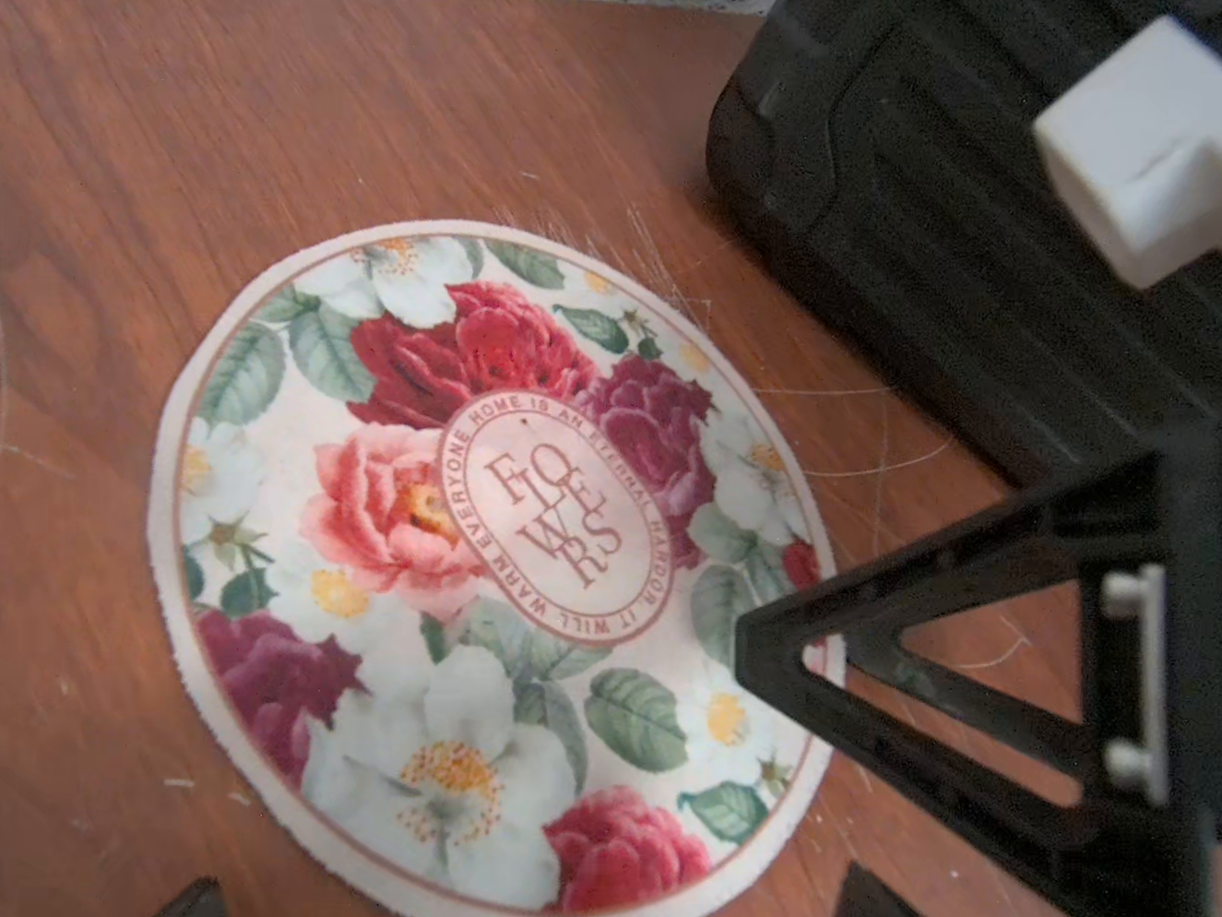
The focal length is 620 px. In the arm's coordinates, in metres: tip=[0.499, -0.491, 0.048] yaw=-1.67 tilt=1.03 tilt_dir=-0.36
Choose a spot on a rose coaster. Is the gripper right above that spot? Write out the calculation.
Rose coaster: at (485, 505)
Going straight down, the gripper lands at: (483, 893)
Gap right in the picture ≈ -0.004 m
Gap up in the picture ≈ 0.077 m
Picture right, in the arm's axes = (cos(yaw), sin(yaw)) = (cos(-1.67), sin(-1.67)) = (-0.099, -0.995)
Picture up, in the arm's axes = (-sin(yaw), cos(yaw)) = (0.995, -0.099)
Move = gap right × picture right + gap up × picture up = -0.004 × (-0.099, -0.995) + 0.077 × (0.995, -0.099) = (0.077, -0.004) m
New position = tip + move = (0.499, -0.491) + (0.077, -0.004) = (0.576, -0.495) m
Length of the move = √(0.077² + (-0.004)²) = 0.077 m
Lined up (within 0.02 m)? 0.077 ≥ 0.02, so no
